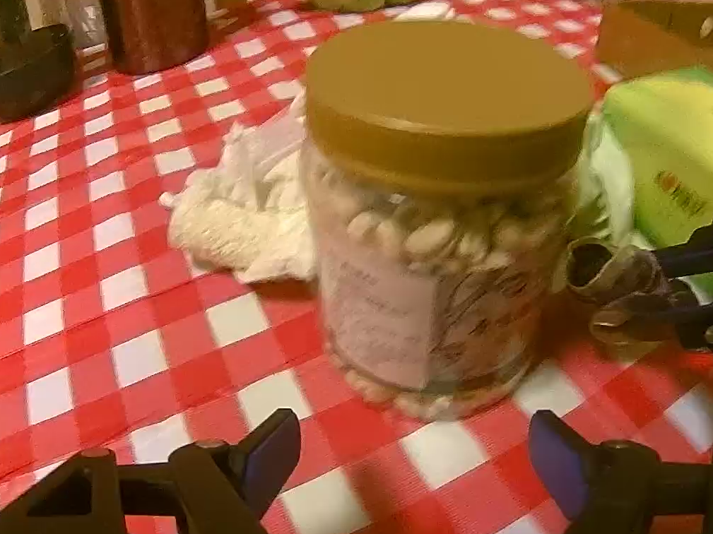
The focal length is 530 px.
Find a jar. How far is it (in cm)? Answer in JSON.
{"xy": [444, 142], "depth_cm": 13.1}
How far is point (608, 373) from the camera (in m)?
0.236
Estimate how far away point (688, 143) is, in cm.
22.9
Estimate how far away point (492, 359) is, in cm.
20.2
